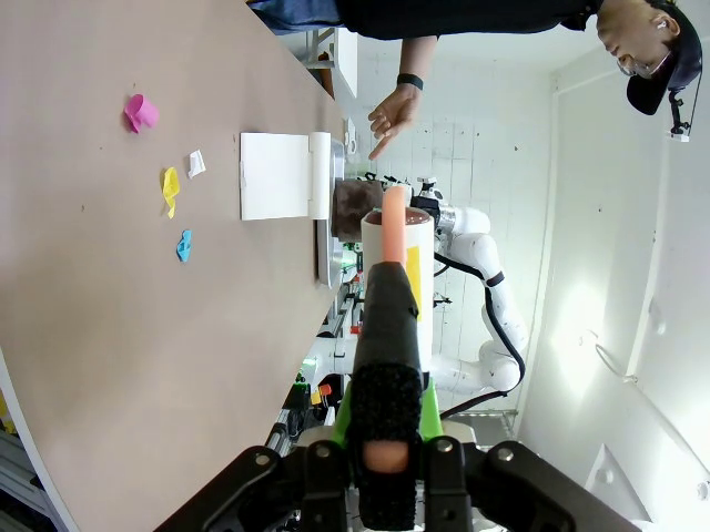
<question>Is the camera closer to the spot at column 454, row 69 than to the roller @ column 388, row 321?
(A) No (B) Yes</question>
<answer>(A)</answer>
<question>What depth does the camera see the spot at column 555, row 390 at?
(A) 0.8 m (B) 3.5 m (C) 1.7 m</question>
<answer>(B)</answer>
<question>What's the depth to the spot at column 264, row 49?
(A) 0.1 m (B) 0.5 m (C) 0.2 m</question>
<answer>(B)</answer>
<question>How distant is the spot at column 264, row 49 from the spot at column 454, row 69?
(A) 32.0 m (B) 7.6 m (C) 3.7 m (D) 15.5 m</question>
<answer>(C)</answer>
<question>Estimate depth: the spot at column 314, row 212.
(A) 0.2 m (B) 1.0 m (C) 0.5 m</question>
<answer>(C)</answer>
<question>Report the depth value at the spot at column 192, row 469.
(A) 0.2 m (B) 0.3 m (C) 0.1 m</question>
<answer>(B)</answer>
